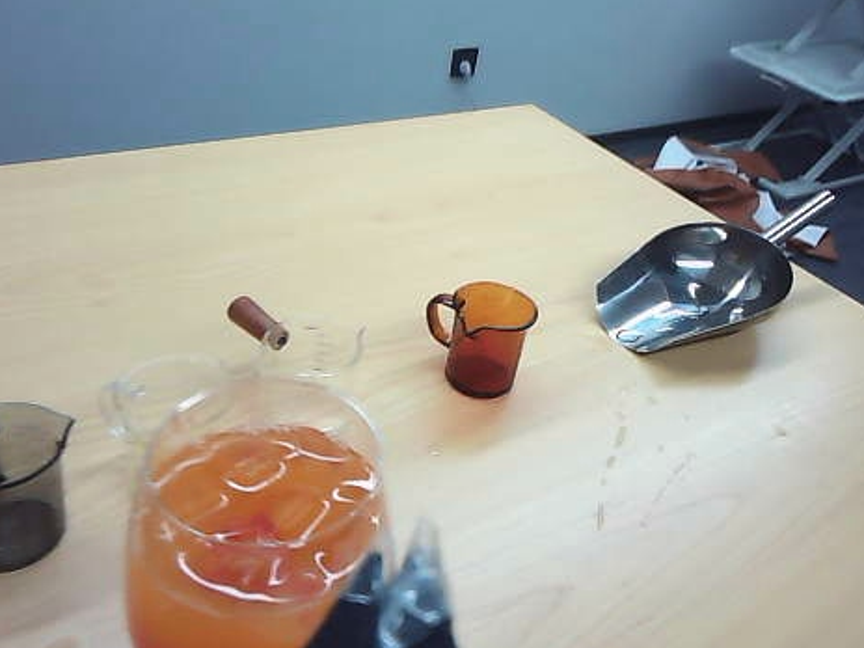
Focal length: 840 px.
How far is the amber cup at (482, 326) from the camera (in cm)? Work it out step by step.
Actual span ≈ 7.8 cm
Opposite edges: (482, 282), (482, 395)
Span in pixels = 395 − 282 = 113 px
Distance = focal length × actual span ÷ span in pixels = 840 × 7.8 ÷ 113 = 58.0 cm
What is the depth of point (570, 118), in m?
2.87
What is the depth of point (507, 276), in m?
0.72
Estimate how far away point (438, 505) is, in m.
0.49
